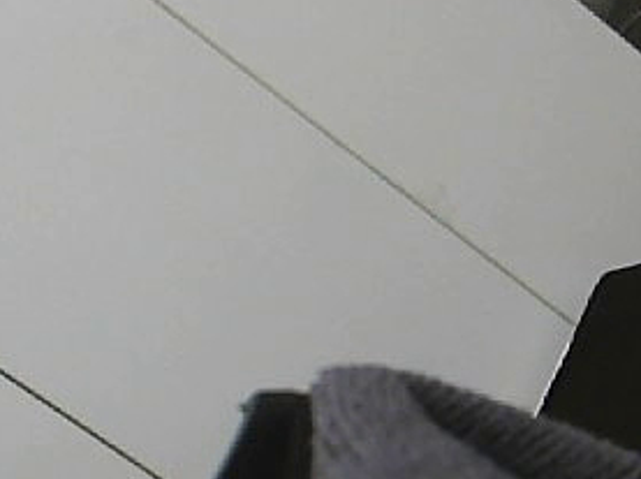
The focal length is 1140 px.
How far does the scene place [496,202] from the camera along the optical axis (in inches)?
49.45

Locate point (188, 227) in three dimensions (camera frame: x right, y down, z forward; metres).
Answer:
(-0.129, -0.011, 1.111)

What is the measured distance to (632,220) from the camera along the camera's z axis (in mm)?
1319

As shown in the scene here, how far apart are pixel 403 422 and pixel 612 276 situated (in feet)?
3.80

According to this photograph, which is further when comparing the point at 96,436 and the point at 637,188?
the point at 637,188

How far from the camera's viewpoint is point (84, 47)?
44.43 inches

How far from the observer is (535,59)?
1348mm

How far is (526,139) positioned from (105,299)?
1.730 ft

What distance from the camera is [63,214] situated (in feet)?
3.50

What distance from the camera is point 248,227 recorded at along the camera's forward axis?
113.5cm

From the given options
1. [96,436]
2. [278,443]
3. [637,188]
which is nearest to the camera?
[278,443]

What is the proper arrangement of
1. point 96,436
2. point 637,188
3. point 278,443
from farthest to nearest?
point 637,188 > point 96,436 > point 278,443

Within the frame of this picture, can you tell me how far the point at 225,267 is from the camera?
1.11 metres

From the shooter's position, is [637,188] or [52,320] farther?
[637,188]

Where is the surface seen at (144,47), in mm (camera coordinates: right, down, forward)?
(-180, -196, 1155)

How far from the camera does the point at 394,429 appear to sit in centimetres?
10.5

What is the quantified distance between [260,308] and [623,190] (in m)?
0.48

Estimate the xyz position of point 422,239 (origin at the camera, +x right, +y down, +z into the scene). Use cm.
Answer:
(10.8, 0.0, 120.8)

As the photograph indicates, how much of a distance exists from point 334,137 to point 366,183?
6.0 centimetres

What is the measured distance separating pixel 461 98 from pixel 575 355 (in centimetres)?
31.2

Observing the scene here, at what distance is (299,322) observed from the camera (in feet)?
3.67

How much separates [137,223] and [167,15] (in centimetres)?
23.3
